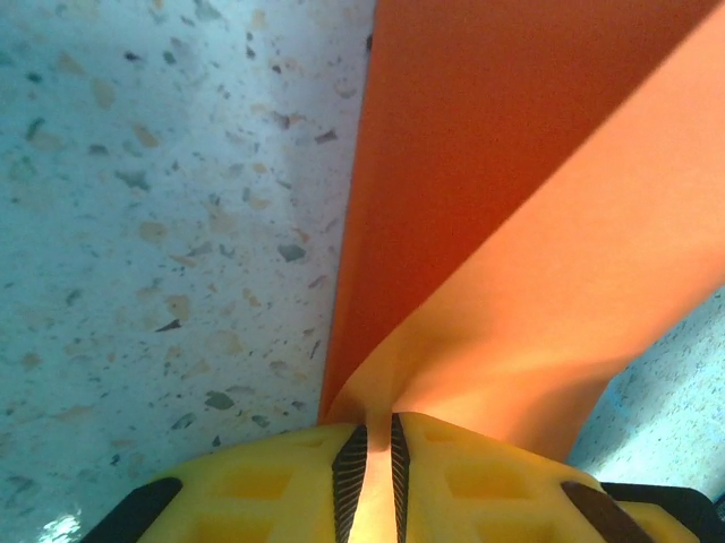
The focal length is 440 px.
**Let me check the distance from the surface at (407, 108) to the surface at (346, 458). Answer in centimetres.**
Around 5.6 cm

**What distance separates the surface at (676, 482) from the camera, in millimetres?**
Around 255 mm

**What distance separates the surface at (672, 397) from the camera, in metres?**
Around 0.191 m

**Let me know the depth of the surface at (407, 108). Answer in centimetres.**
Around 6.3 cm

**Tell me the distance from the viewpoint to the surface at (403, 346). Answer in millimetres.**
Around 85 mm

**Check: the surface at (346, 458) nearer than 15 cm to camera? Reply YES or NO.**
YES

